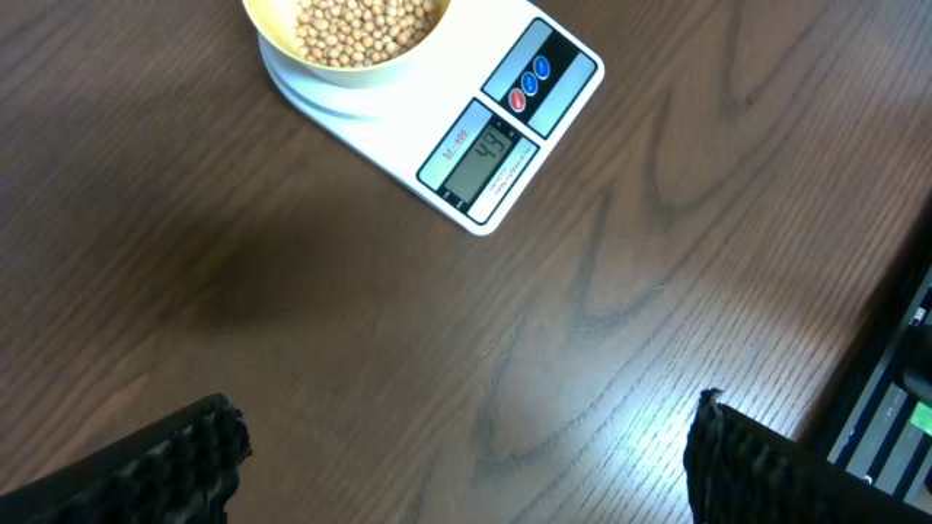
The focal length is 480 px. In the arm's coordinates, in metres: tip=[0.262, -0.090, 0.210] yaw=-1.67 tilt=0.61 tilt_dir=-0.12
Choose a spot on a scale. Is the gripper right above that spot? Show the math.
Scale: pixel (508, 131)
Where the gripper would land: (461, 364)
Gap right in the picture ≈ 0.029 m
Gap up in the picture ≈ 0.153 m
Picture right, in the arm's axes = (cos(yaw), sin(yaw)) = (cos(-1.67), sin(-1.67)) = (-0.099, -0.995)
Picture up, in the arm's axes = (-sin(yaw), cos(yaw)) = (0.995, -0.099)
Move = gap right * picture right + gap up * picture up = 0.029 * (-0.099, -0.995) + 0.153 * (0.995, -0.099) = (0.149, -0.044) m
New position = tip + move = (0.262, -0.090) + (0.149, -0.044) = (0.411, -0.134) m
Distance to move = sqrt(0.149^2 + (-0.044)^2) = 0.155 m
Lined up (within 0.02 m)? 0.155 >= 0.02, so no
